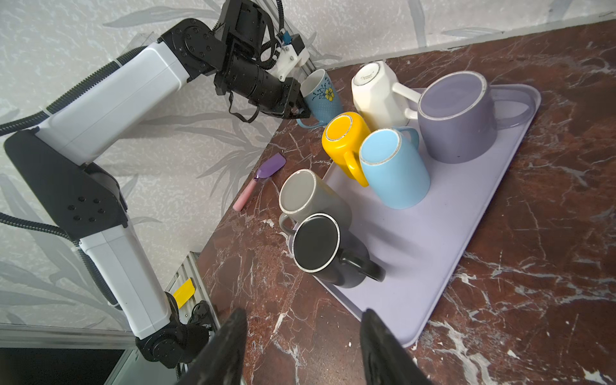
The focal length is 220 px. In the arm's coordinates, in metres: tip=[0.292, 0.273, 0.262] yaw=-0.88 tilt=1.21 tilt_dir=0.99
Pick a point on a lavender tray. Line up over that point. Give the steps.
Lavender tray: at (433, 266)
Where the gripper would land: (428, 348)
Gap right in the image ≈ 0.036 m
Gap up in the image ≈ 0.082 m
Image right, in the arm's axes = (cos(yaw), sin(yaw)) = (cos(-0.88), sin(-0.88)) = (0.637, -0.771)
Image up, in the arm's axes = (-sin(yaw), cos(yaw)) = (0.771, 0.637)
Move = gap right × image right + gap up × image up = 0.036 × (0.637, -0.771) + 0.082 × (0.771, 0.637) = (0.086, 0.024) m
Target = tip + move = (0.292, 0.273) + (0.086, 0.024) = (0.378, 0.297) m
Length of the move = √(0.086² + 0.024²) = 0.089 m
Lined up to begin with (within 0.02 m)? 0.089 ≥ 0.02, so no
